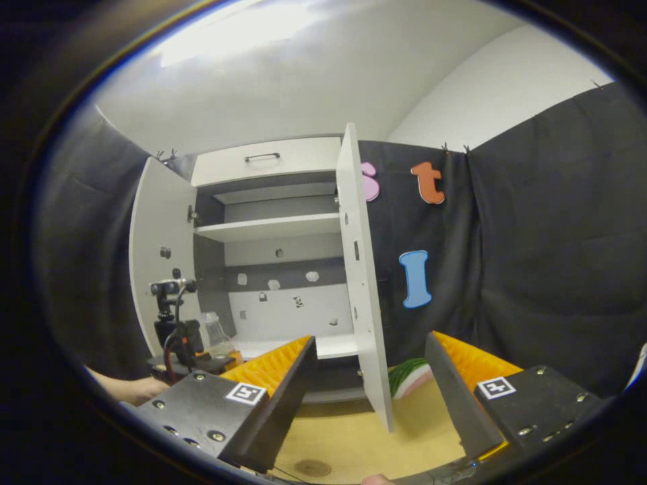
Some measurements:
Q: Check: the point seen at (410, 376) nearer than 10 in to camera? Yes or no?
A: No.
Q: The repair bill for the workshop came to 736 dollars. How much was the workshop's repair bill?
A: The repair bill was 736 dollars.
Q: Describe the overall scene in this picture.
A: A fisheye view shows a white cabinet with its doors open and mostly bare shelves inside. Dark curtains hang around it, with colourful letter shapes on the right side. Two black and orange gripper jaws reach in from the bottom, and part of a person's arm is visible at the lower left.
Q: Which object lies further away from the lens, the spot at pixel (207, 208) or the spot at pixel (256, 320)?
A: The spot at pixel (256, 320).
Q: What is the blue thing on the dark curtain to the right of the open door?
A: A letter I shape
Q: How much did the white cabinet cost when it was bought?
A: Can't tell from the photo
